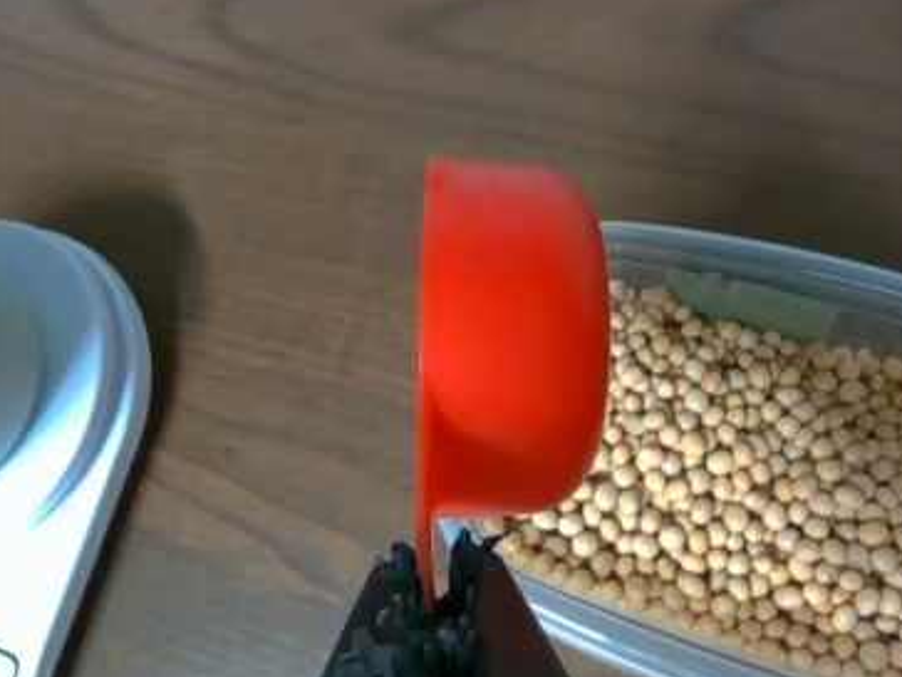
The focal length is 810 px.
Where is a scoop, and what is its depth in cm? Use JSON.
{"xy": [514, 301], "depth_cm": 9.4}
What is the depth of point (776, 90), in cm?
31.3
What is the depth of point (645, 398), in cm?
23.6
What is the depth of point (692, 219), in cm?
30.6
